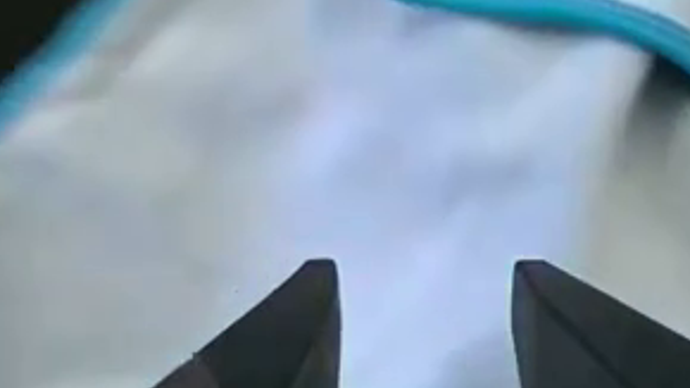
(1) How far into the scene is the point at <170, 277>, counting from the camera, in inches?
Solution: 6.8 in
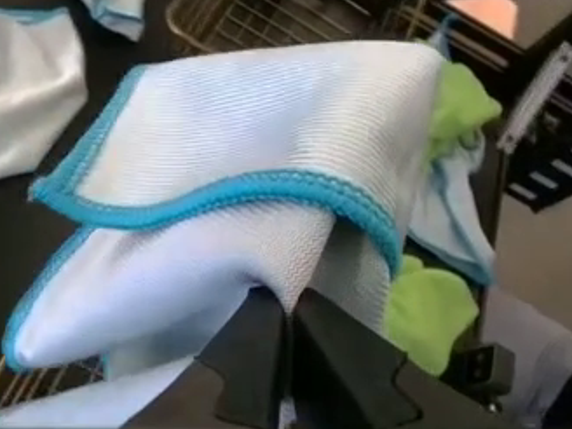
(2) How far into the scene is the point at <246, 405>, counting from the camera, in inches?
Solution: 2.5 in
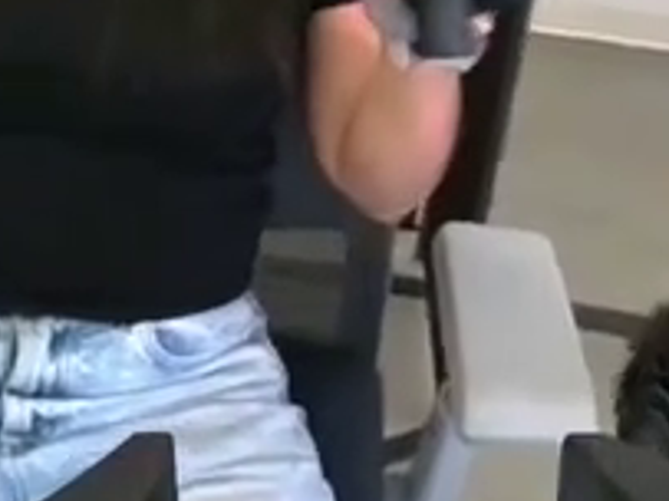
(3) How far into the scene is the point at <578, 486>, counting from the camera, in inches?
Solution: 4.0 in
